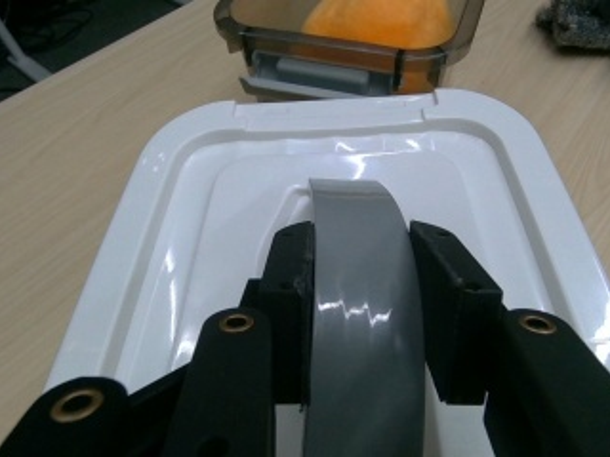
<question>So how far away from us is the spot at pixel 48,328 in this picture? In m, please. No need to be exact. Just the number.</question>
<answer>0.29</answer>
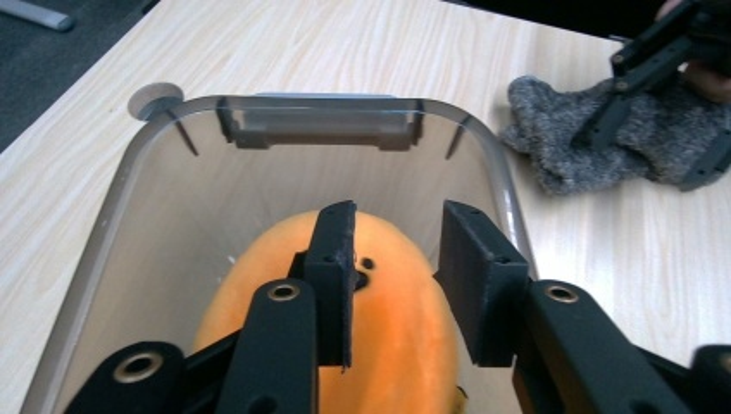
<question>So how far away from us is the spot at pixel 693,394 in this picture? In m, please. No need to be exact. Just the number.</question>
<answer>0.05</answer>
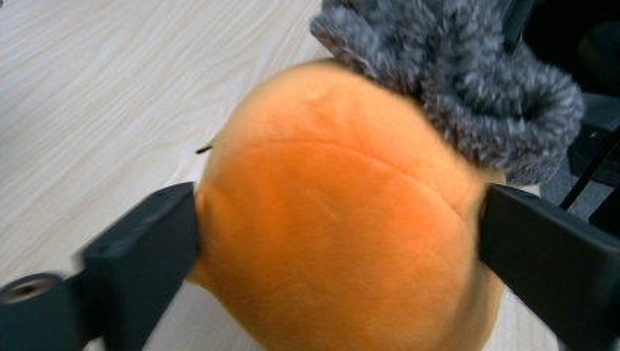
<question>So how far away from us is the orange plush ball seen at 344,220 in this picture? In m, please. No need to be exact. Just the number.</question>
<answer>0.08</answer>
